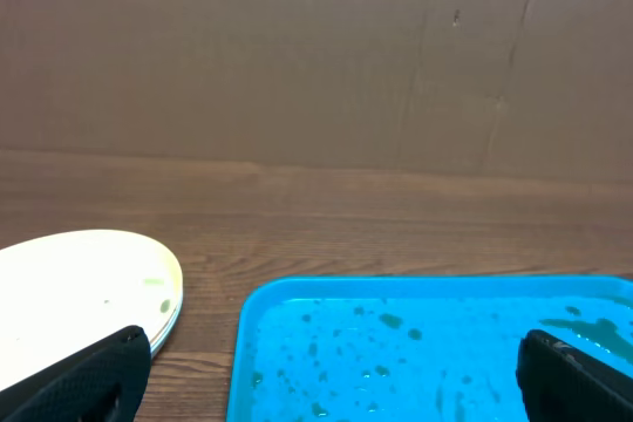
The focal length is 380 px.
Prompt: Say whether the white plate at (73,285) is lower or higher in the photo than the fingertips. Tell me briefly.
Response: The white plate at (73,285) is higher in the photo.

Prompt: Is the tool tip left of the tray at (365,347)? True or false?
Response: True

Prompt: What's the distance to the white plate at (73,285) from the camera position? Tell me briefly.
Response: Looks like 32.2 cm.

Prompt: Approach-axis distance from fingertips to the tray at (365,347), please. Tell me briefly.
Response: Around 15.4 cm to go.

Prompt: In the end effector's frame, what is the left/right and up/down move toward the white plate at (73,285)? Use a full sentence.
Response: It's 22.3 cm to the left and 12.6 cm down in the gripper's frame.

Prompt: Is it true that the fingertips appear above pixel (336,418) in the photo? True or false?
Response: True.

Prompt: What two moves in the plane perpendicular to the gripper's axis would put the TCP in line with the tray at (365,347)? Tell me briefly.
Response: Go 2.5 cm to the right and 15.8 cm down.

